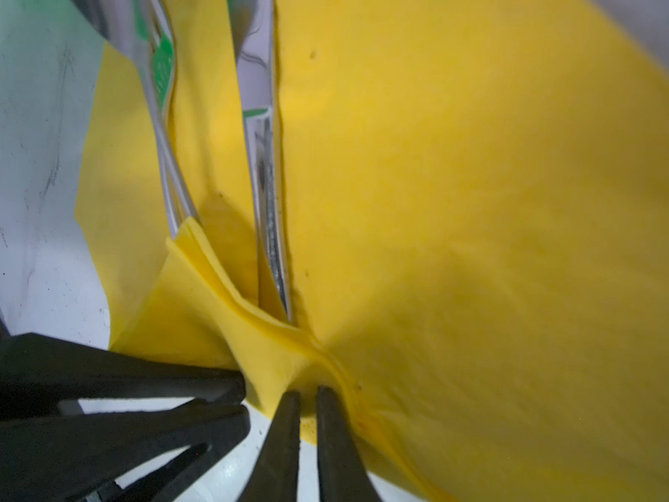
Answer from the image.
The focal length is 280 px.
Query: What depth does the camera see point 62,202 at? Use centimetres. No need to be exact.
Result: Its depth is about 17 centimetres.
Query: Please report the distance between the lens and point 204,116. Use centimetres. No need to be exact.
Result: It's 9 centimetres away.
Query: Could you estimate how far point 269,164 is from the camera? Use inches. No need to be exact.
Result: I'd say 3 inches.
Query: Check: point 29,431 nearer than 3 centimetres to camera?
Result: no
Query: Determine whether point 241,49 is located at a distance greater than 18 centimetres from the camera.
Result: no
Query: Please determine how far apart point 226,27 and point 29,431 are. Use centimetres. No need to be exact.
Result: They're about 11 centimetres apart.
